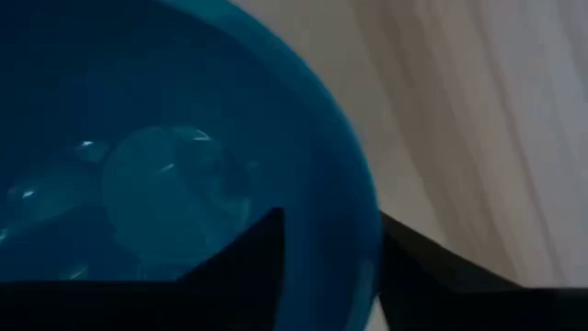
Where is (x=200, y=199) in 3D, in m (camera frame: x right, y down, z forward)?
(-0.043, 0.014, 0.134)

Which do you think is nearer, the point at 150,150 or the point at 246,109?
the point at 246,109

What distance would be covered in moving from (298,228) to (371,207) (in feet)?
0.124

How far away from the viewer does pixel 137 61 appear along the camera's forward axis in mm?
104

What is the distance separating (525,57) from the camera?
0.132 metres

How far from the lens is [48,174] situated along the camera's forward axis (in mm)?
119

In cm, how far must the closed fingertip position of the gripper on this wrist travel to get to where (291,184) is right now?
1.8

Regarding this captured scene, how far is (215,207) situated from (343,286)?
0.069 metres

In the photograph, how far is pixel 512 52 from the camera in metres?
0.131

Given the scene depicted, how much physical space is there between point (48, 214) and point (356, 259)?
12.2cm

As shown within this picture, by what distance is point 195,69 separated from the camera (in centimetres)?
10.4

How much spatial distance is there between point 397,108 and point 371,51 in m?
0.028

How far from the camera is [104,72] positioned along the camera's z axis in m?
0.107

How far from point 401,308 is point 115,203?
0.122m

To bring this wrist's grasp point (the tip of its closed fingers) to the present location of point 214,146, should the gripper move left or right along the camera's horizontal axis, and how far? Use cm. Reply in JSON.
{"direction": "left", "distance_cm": 4.6}

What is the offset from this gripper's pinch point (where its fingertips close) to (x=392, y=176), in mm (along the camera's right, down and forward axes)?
(35, -14, 33)

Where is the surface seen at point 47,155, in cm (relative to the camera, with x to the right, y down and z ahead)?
(-10.0, -0.5, 11.9)

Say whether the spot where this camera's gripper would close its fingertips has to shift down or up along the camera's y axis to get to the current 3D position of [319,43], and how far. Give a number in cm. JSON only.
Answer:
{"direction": "up", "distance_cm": 7.1}

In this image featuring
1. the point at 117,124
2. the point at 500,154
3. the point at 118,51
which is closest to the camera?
the point at 118,51

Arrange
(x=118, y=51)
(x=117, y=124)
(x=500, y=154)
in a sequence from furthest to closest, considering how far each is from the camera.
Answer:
(x=500, y=154) → (x=117, y=124) → (x=118, y=51)

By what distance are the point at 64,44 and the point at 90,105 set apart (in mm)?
24

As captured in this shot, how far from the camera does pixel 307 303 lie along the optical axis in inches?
4.14

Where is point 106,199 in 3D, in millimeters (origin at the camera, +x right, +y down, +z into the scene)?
(-84, 14, 130)

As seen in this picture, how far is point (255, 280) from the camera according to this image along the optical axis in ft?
0.205

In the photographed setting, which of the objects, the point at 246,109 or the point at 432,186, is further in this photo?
the point at 432,186

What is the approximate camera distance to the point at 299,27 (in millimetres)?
126

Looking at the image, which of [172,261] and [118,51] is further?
[172,261]
